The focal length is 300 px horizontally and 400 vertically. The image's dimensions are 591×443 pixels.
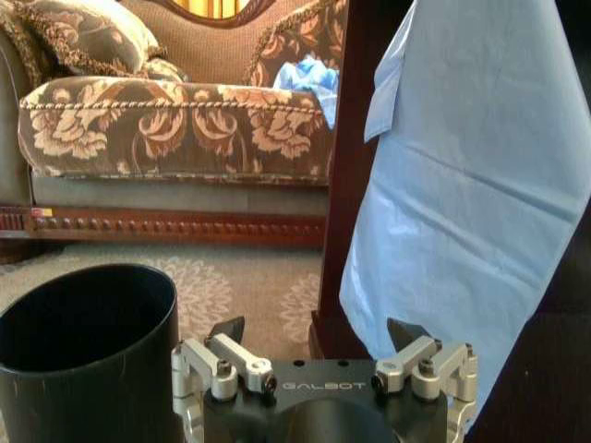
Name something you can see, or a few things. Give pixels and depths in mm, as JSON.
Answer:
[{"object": "hanging bag", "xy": [471, 204], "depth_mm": 294}, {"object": "bin", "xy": [83, 354], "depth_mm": 521}]

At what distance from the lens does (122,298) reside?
542 millimetres

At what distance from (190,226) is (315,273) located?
45.9cm

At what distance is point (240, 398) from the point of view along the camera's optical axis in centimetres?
12.6

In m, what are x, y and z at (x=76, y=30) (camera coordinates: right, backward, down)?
(-0.688, -0.922, -0.456)

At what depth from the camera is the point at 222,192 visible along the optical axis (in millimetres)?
1016

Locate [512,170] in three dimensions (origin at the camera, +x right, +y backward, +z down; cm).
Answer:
(19.5, -27.0, -3.9)

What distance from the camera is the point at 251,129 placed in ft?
3.024

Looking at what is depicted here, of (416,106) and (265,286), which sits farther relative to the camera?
(265,286)

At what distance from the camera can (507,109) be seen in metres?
0.264

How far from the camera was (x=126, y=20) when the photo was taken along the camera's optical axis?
119.4cm

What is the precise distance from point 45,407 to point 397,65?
0.499 metres

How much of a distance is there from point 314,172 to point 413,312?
0.671 metres

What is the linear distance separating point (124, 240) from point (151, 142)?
0.304m

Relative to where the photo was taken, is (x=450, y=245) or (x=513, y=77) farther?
(x=450, y=245)

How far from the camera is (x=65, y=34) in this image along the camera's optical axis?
2.982ft

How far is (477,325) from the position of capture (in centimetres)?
30.4
